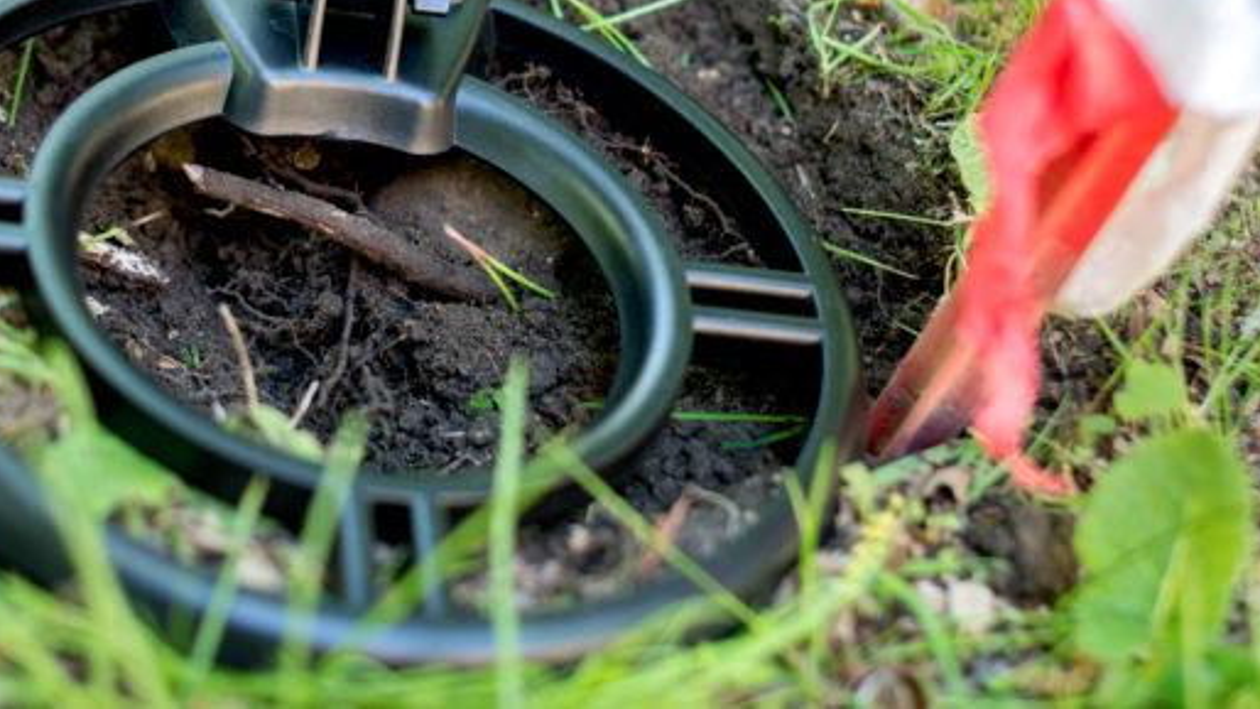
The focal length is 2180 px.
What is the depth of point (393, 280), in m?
0.54
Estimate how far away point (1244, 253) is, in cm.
53.9
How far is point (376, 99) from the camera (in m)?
0.50
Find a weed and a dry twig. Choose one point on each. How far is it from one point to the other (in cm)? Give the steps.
Weed: at (496, 268), depth ≈ 54.2 cm
Dry twig: at (344, 231), depth ≈ 53.1 cm
Offset across the image ≈ 3.8 cm
Depth offset = 54.2 - 53.1 = 1.1 cm
Straight-line distance = sqrt(offset across the image^2 + depth offset^2) = sqrt(3.8^2 + 1.1^2) = 4.0 cm
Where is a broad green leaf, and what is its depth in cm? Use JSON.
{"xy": [1160, 548], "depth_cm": 43.3}
